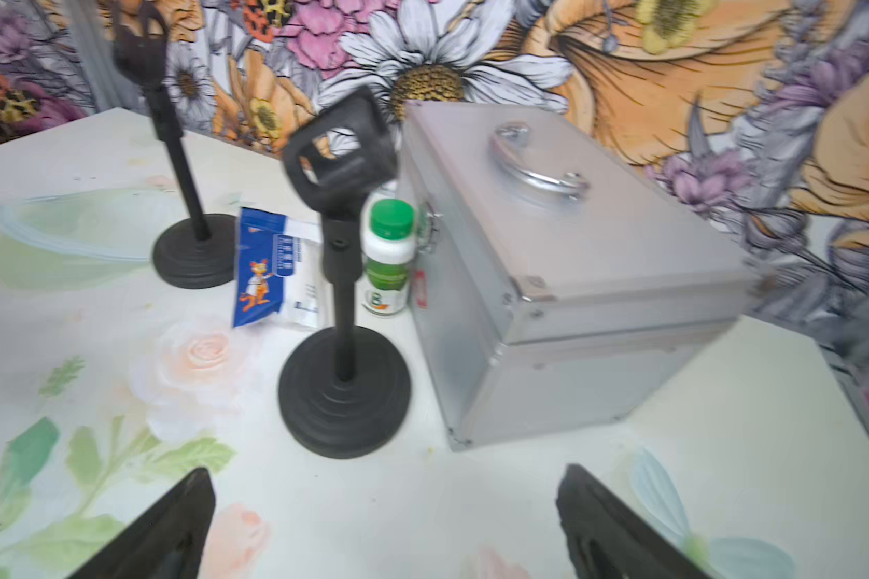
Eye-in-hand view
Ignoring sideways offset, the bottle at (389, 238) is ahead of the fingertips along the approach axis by 8.9 in.
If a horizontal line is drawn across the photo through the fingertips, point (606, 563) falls below it.
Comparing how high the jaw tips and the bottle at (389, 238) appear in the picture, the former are lower.
